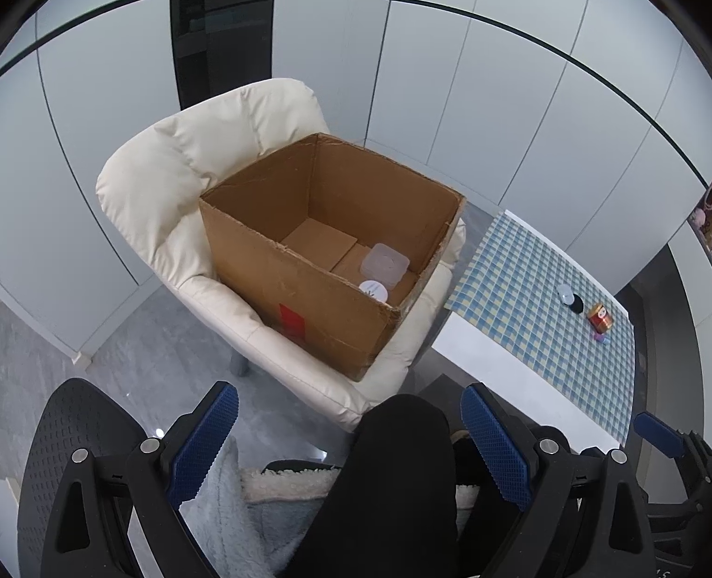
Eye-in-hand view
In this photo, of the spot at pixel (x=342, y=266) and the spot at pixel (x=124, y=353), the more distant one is the spot at pixel (x=124, y=353).
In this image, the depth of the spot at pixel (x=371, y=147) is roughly 167.6 centimeters.
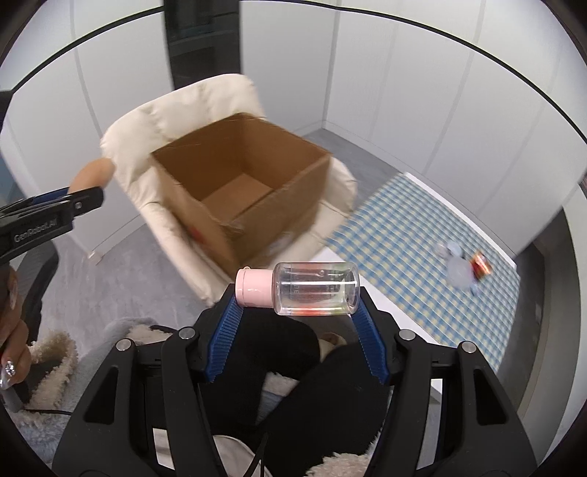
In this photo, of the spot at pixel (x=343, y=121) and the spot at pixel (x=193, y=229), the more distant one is the spot at pixel (x=343, y=121).
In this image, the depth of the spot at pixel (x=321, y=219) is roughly 62.8 centimeters.
